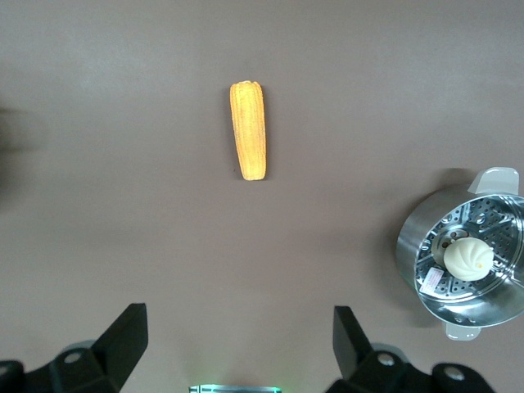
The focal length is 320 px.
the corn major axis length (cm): 15.3
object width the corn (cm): 4.7
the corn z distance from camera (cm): 47.6
